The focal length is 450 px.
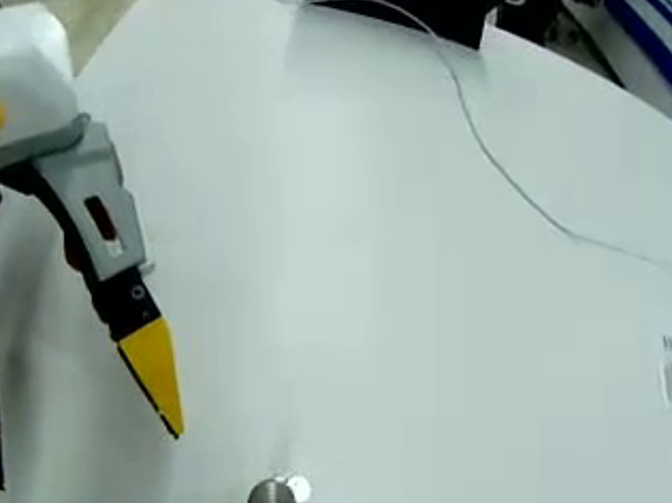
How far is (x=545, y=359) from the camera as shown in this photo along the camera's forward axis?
0.301 metres

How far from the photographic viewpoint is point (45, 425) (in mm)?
196

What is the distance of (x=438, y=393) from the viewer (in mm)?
267

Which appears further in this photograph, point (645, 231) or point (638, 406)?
point (645, 231)

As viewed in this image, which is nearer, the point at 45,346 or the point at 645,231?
the point at 45,346

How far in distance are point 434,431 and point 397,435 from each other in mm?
25

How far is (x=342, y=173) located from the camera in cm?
34.4

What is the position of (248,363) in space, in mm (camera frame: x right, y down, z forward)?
(-49, 64, 248)

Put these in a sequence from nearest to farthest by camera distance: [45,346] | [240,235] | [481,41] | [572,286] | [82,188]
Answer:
[82,188]
[45,346]
[240,235]
[572,286]
[481,41]

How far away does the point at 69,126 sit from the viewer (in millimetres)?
139

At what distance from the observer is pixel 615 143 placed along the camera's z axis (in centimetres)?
51.0

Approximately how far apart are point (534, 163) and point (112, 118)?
39.4 centimetres

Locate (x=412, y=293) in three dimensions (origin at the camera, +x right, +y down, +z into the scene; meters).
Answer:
(0.052, 0.027, 0.301)

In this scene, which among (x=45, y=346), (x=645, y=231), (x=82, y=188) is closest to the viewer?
(x=82, y=188)

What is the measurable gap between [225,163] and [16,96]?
0.219 m

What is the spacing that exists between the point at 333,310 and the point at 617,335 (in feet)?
0.846

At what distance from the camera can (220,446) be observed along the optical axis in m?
0.218

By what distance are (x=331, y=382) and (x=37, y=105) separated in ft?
0.682

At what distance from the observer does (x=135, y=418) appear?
0.701 feet

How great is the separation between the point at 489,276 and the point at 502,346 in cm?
5.6

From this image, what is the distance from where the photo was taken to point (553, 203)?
39.6 centimetres

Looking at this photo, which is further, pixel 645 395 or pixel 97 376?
pixel 645 395

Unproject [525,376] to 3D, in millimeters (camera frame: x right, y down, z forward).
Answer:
(136, 83, 289)
